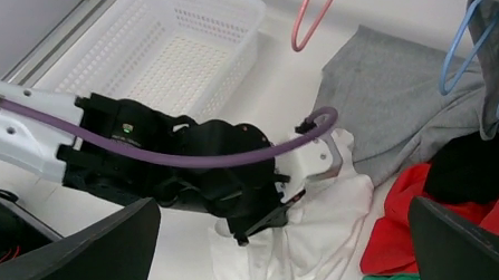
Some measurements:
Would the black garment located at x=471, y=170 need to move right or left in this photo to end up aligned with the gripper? left
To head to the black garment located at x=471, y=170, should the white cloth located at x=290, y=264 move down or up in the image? up
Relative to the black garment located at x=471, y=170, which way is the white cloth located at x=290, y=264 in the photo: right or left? left
